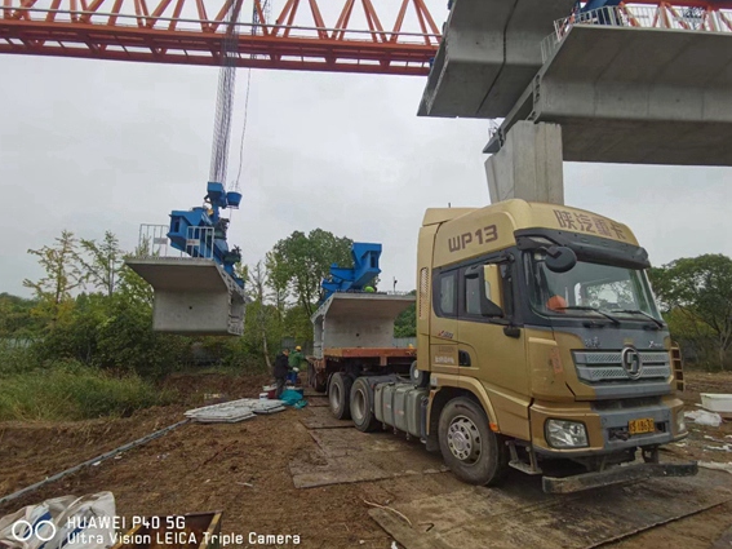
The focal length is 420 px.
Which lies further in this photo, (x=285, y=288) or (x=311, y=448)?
(x=285, y=288)

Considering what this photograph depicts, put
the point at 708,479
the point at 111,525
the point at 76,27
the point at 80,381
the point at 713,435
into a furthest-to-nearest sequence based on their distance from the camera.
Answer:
the point at 76,27 → the point at 80,381 → the point at 713,435 → the point at 708,479 → the point at 111,525

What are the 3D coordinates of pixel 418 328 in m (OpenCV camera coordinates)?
(0.74, 0.75, 5.84)

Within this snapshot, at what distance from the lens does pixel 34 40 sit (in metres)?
13.8

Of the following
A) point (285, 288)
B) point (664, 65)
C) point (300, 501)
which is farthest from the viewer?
point (285, 288)

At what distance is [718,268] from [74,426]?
28.7 metres

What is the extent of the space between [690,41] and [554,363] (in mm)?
8362

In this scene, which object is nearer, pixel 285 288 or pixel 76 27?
pixel 76 27

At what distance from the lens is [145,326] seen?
1734 cm

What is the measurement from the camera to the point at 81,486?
4.76 m

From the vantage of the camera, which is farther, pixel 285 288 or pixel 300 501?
pixel 285 288

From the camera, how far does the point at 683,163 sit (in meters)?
10.9

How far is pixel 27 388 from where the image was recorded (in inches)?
410

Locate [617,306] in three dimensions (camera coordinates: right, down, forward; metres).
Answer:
(2.58, 0.33, 4.27)

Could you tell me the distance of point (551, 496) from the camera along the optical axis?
4.38 meters

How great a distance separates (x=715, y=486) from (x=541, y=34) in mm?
8822

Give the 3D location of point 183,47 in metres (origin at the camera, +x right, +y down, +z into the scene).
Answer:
(-6.15, -7.68, 14.14)

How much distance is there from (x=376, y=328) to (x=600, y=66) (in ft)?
28.4

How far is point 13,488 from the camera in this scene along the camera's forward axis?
4710 millimetres

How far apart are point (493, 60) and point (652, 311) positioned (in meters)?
6.81

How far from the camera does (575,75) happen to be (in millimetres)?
8782

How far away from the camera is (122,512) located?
4.02m

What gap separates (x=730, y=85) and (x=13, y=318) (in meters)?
30.7
